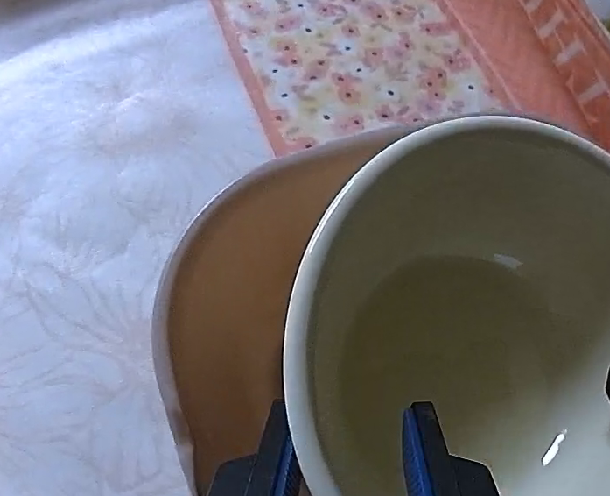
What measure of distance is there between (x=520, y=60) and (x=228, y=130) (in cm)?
14.2

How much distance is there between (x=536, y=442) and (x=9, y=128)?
222mm

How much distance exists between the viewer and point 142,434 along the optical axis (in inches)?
6.31

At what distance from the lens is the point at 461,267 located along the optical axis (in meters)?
0.141

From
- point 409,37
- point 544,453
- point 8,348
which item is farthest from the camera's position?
point 409,37

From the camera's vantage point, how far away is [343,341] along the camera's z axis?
12.4 cm

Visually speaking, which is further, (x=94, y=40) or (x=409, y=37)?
(x=409, y=37)

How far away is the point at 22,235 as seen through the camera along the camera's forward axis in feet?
0.586

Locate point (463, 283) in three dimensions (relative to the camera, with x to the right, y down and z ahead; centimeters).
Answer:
(4.3, 0.9, 14.2)

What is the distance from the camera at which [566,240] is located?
13.7 centimetres

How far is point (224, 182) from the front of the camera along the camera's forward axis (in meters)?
0.195

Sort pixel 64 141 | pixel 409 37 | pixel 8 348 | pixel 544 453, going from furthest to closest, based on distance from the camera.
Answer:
pixel 409 37 > pixel 64 141 > pixel 8 348 > pixel 544 453

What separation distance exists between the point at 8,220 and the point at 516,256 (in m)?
0.175

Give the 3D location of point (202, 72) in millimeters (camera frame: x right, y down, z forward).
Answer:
(-43, -72, 212)

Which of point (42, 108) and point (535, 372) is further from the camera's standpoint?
point (42, 108)

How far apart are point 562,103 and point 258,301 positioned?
7.33 inches

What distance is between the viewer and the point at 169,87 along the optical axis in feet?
0.681

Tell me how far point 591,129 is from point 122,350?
0.217 m

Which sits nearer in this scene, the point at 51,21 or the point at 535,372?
the point at 535,372

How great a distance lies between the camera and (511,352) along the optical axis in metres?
0.147

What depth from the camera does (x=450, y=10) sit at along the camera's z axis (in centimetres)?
24.4

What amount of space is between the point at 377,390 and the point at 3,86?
195 millimetres

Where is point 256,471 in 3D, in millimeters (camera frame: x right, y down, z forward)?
(-9, 39, 90)
